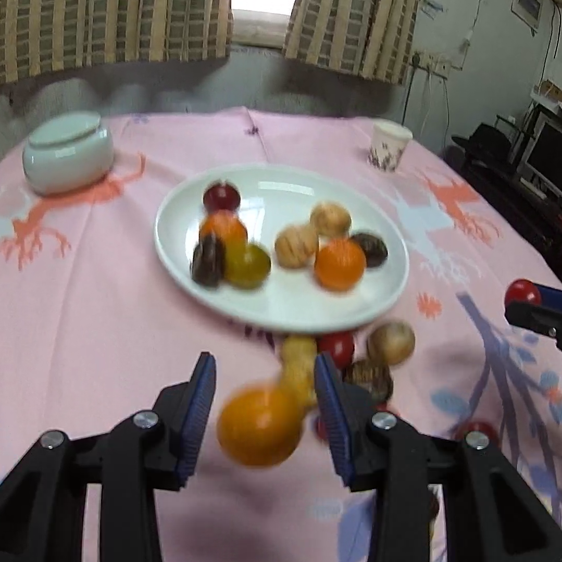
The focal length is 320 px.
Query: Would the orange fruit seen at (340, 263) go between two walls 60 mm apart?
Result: yes
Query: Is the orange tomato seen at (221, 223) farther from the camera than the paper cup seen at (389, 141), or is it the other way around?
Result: It would be the paper cup.
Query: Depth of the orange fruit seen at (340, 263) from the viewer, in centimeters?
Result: About 27.2 cm.
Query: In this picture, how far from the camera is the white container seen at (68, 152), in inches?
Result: Depth: 12.8 in.
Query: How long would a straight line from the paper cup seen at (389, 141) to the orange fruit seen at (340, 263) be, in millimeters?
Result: ~315 mm
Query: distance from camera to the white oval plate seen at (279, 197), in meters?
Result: I'd estimate 0.389 m.
